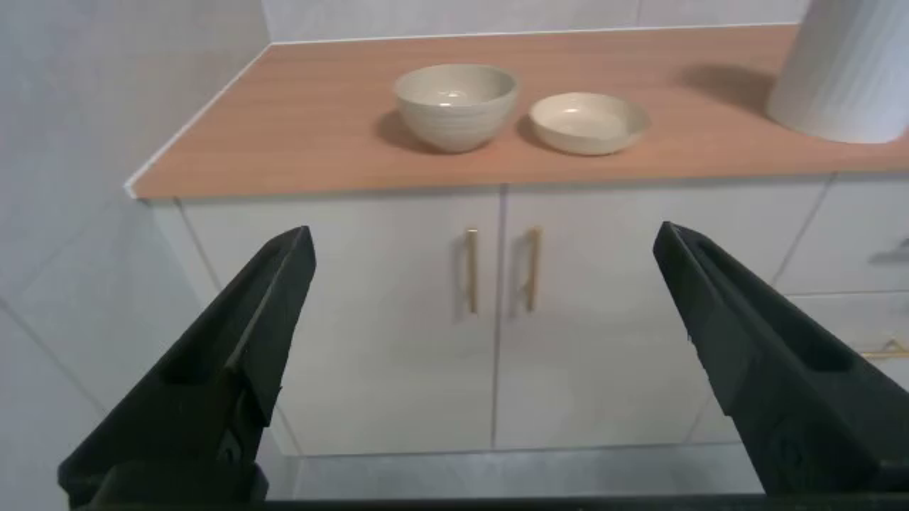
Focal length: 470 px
Is the bowl located at column 443, row 119's width bigger than 7 centimetres? Return a boolean. true
What distance separates the bowl located at column 443, row 119 from the handle located at column 534, row 233 in centimeters? Roughly is fine. Leave out the unit. 18
